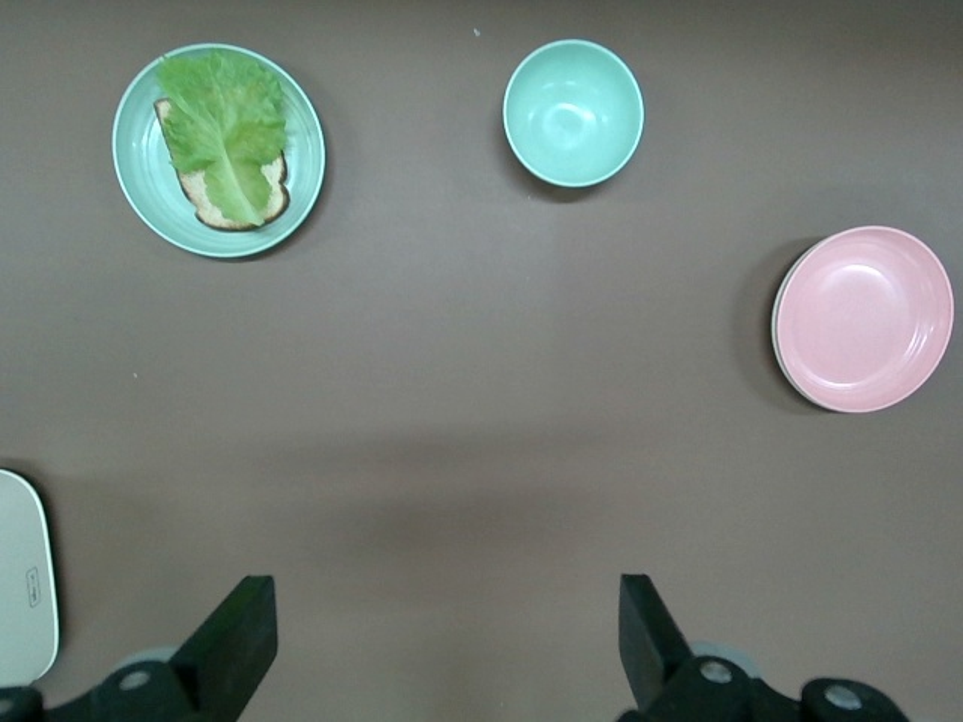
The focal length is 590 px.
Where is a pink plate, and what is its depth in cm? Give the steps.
Pixel: (864, 319)
Edges: (862, 227), (862, 412)
Span in the image = 412 - 227 = 185 px
Physical span: about 19.9 cm
Distance from the camera = focal length * physical span / span in the image = 590 * 19.9 / 185 = 63.5 cm
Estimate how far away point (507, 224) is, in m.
0.609
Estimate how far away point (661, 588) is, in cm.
66.0
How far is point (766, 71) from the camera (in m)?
0.607
